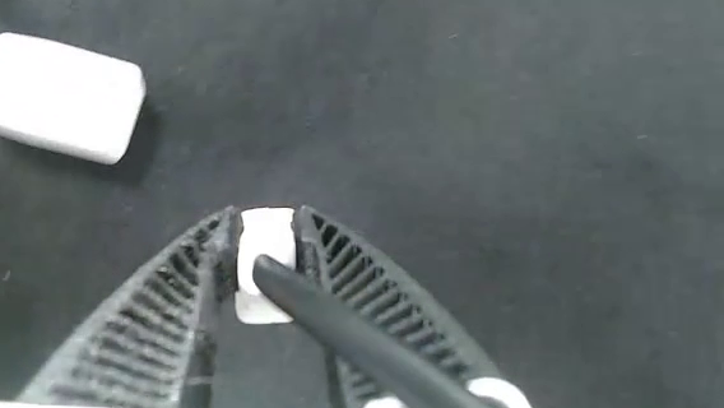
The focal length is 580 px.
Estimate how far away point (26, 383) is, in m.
0.184
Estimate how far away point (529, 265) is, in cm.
21.2
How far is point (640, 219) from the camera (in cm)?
22.1
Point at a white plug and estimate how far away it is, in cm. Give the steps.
Pixel: (42, 93)
Opposite edges: (35, 146), (62, 45)
Size in the image = sqrt((62 - 35)^2 + (146 - 45)^2) = 105 px
Physical size ≈ 3.5 cm
Distance from the camera = focal length * physical size / size in the image = 580 * 3.5 / 105 = 19.3 cm
